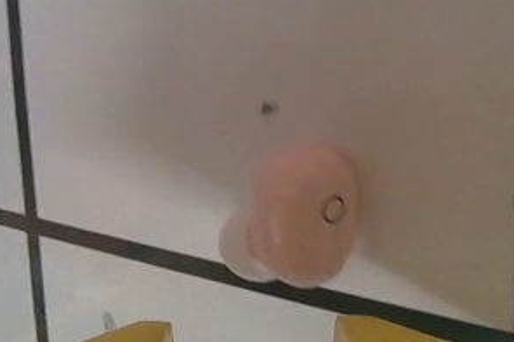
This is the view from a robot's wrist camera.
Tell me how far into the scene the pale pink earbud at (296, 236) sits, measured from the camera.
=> 101 millimetres.
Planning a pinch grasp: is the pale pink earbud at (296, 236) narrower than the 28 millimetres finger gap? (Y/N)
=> Y.
